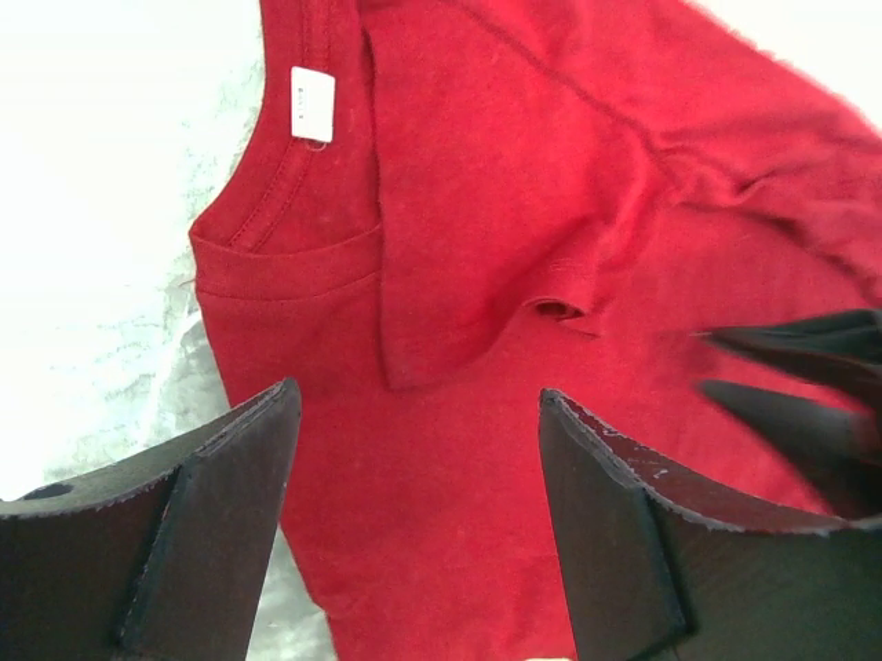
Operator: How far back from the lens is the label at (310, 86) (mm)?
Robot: 218
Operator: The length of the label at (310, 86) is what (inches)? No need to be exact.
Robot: 1
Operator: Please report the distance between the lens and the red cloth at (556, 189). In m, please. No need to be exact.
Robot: 0.29
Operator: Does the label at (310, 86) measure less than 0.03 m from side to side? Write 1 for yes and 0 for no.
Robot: 1
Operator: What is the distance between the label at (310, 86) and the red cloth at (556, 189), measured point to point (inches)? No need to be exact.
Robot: 5
